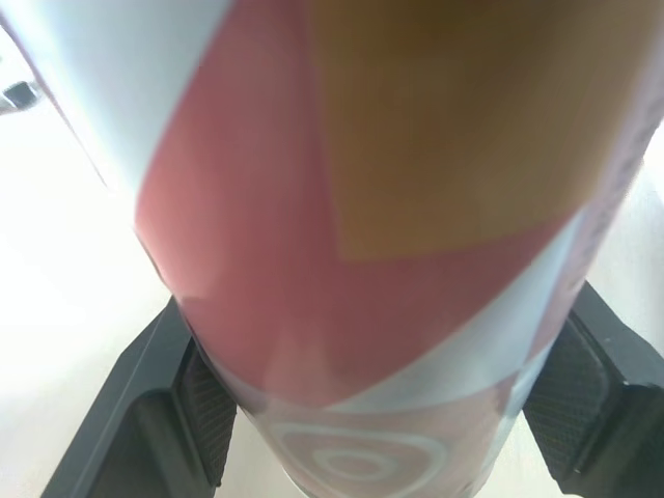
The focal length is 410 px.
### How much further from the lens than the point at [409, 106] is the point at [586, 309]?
2.7 cm

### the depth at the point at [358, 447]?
6.0 cm

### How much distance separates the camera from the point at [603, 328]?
6.2 cm

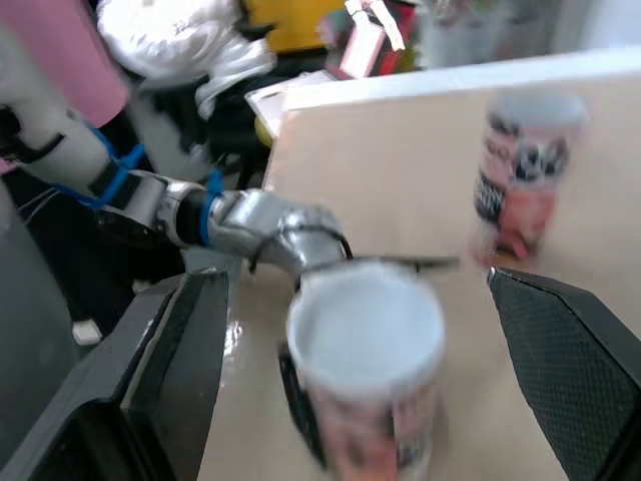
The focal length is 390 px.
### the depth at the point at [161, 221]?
38.9 cm

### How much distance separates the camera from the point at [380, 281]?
20.7 cm

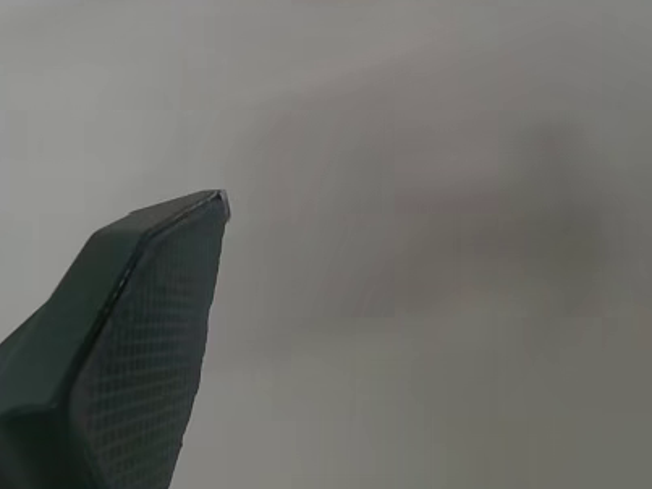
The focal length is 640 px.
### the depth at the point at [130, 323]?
6.9 cm

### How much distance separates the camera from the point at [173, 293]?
8.1 cm

